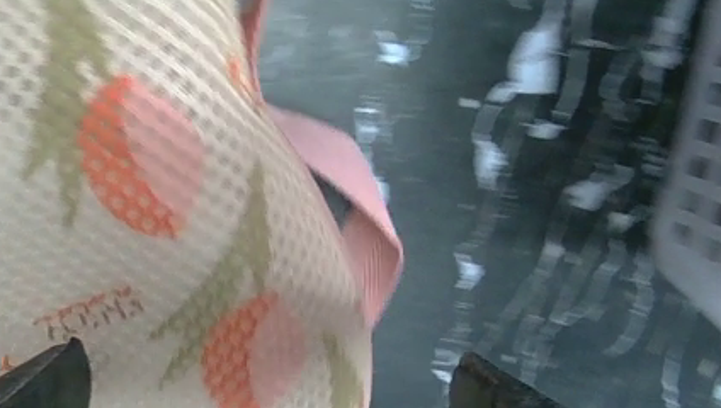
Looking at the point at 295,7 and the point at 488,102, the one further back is the point at 488,102.
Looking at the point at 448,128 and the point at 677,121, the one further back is the point at 677,121.
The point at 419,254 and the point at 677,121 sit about 0.096 m from each other.
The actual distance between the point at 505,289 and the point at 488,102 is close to 0.060 m.
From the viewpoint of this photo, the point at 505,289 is 0.235 m away.
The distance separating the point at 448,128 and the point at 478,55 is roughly 0.021 m.
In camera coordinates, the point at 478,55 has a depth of 0.207 m.
